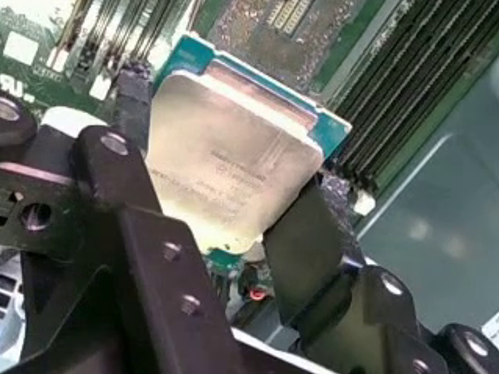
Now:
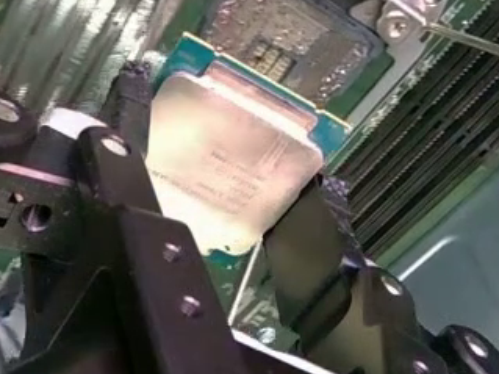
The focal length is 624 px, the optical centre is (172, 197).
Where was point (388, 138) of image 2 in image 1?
[390, 55]
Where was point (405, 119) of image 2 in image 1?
[403, 37]
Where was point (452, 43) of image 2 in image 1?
out of view
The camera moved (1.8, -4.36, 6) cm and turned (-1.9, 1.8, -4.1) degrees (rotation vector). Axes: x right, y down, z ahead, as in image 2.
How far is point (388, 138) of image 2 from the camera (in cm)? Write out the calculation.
Same point in image 1: (390, 55)
Lens distortion: small
With the camera's turn undone = (390, 55) rotated by (1.9, -1.8, 4.1) degrees = (380, 50)
Shift in y = 50 - 138 = -88 px
Pixels from centre = 50 - 197 = -147 px
Depth = (focal length * move down - pixels from centre * move ahead) / shift = (624 * (-4.36) - (-147) * 6) / (-88) = (-2720.64 - (-882)) / (-88) = -1838.64 / (-88) = 20.9 cm
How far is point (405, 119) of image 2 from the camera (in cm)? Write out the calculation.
Same point in image 1: (403, 37)
Lens distortion: small
With the camera's turn undone = (403, 37) rotated by (1.9, -1.8, 4.1) degrees = (394, 33)
Shift in y = 33 - 119 = -86 px
Pixels from centre = 33 - 197 = -164 px
Depth = (focal length * move down - pixels from centre * move ahead) / shift = (624 * (-4.36) - (-164) * 6) / (-86) = (-2720.64 - (-984)) / (-86) = -1736.64 / (-86) = 20.2 cm
